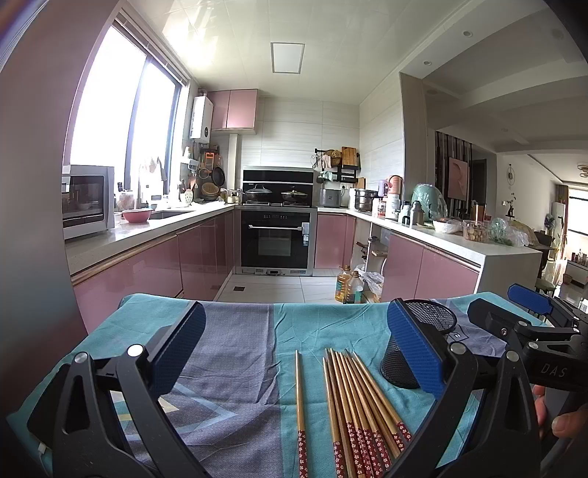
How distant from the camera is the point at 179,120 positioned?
196.0 cm

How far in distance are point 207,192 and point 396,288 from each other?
236.5 cm

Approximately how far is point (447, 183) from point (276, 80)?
2.984 metres

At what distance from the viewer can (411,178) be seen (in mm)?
1764

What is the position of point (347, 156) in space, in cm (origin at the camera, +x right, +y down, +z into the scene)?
(68.6, -110.0, 284.6)

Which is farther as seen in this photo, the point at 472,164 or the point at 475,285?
the point at 472,164

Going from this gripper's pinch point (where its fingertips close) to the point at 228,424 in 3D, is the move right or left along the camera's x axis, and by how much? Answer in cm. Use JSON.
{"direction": "left", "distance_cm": 7.0}

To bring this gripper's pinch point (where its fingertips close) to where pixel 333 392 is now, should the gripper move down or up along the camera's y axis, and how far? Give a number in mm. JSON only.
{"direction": "down", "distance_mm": 154}

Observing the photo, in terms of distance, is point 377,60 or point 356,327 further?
point 377,60

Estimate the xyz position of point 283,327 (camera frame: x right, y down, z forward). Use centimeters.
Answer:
(-2.2, 15.5, 37.1)

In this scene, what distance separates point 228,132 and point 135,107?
1454mm

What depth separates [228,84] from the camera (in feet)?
7.174

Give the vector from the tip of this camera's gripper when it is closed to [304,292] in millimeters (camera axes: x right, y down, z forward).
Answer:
(85, 495, 2052)

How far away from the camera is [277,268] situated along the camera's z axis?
257.5cm

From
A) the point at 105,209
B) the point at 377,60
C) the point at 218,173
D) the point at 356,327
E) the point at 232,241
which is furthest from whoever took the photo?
the point at 218,173

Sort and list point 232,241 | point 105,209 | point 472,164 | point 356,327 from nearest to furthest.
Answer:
point 356,327, point 105,209, point 232,241, point 472,164

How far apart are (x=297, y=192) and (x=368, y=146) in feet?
3.520

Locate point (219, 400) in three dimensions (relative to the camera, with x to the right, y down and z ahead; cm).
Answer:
(-8.8, 18.9, 20.3)

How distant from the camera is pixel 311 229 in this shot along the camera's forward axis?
8.153ft

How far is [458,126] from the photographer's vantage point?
2586mm

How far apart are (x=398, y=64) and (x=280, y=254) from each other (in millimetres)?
2405

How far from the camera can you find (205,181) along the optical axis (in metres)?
2.628

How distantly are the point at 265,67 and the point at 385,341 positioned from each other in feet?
8.241

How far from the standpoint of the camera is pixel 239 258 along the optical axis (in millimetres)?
2520

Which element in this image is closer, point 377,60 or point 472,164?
point 377,60

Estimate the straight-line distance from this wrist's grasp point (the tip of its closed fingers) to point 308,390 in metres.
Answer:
0.186

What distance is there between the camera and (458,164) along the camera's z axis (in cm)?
295.3
